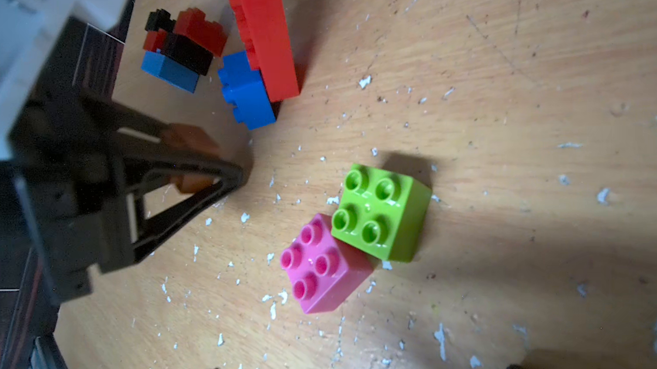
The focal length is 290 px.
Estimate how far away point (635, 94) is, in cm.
9.0
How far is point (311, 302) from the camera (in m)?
0.128
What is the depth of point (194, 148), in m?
0.175
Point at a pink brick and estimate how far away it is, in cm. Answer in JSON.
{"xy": [328, 268], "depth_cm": 12.0}
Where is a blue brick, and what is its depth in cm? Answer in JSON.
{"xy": [243, 88], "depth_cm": 17.2}
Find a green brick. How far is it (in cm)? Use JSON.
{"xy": [380, 215], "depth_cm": 11.4}
